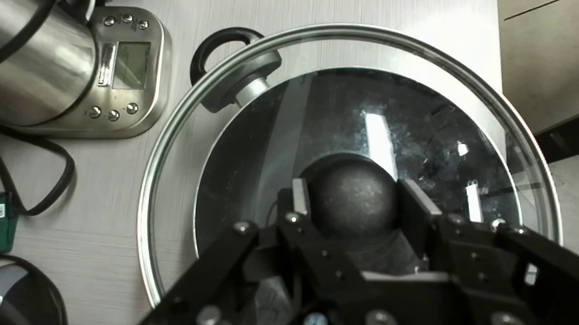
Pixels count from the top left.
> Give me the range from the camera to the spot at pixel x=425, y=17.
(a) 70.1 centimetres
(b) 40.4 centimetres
b
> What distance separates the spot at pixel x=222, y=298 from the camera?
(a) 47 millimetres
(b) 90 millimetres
b
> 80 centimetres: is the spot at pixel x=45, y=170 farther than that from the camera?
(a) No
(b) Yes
a
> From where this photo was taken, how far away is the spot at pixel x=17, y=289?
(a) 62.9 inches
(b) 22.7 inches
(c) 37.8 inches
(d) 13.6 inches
d
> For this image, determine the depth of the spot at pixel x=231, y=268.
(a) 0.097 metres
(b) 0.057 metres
a
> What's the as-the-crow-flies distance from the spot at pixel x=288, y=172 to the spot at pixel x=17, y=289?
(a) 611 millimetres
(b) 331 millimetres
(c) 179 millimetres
b
